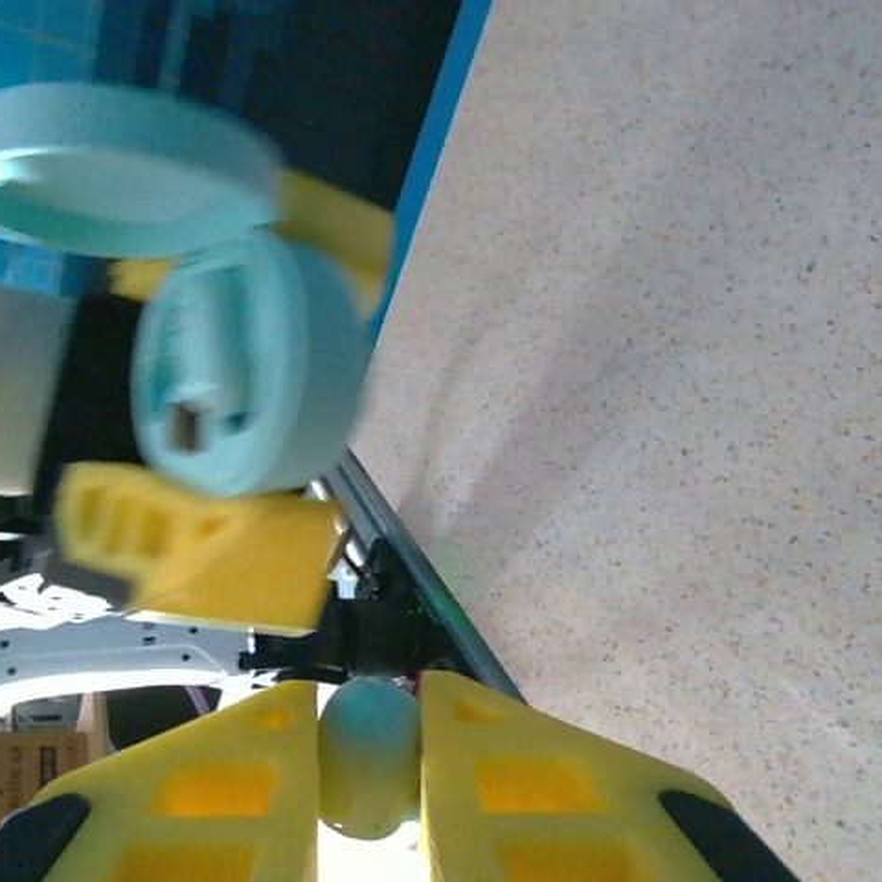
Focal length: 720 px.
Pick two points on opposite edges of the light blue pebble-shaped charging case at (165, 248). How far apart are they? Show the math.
True span ≈ 5.9 cm
Endpoints: (34, 85), (336, 460)
Span in the image = √((336 - 34)² + (460 - 85)²) = 481 px
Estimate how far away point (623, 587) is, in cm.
40.3
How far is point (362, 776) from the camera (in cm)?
8.2
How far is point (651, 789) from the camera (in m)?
0.06
